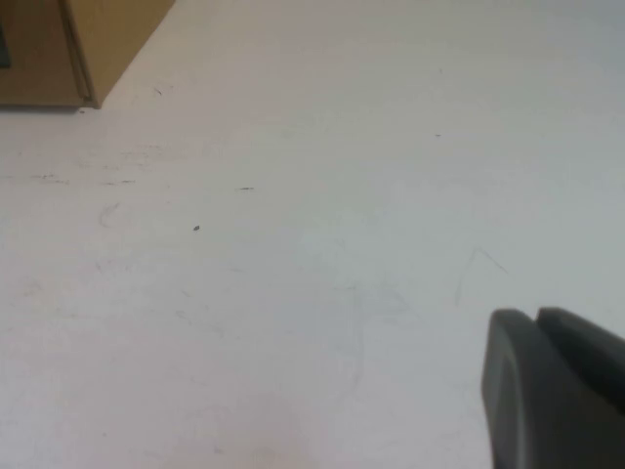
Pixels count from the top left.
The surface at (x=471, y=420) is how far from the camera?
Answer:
around 24.9 cm
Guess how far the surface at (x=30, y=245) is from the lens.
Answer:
around 33.8 cm
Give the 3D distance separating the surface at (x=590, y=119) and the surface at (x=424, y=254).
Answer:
around 21.0 cm
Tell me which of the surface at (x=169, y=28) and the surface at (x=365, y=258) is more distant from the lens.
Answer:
the surface at (x=169, y=28)
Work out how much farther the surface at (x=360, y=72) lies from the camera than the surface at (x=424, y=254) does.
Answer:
around 18.2 cm
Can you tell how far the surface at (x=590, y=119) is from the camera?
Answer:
around 44.4 cm
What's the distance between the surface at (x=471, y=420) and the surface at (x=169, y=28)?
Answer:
around 49.2 cm
